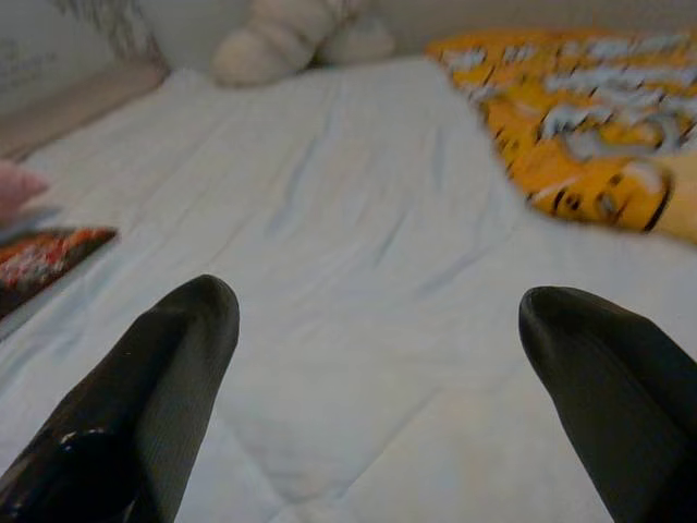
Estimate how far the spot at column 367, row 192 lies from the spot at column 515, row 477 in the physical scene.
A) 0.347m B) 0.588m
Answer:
A
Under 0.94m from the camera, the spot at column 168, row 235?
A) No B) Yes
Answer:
B
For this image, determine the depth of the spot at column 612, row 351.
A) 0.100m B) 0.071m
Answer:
B
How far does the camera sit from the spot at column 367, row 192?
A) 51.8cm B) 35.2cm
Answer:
A
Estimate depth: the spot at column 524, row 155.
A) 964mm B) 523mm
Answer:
B
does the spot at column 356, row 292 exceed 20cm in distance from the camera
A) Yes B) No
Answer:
A
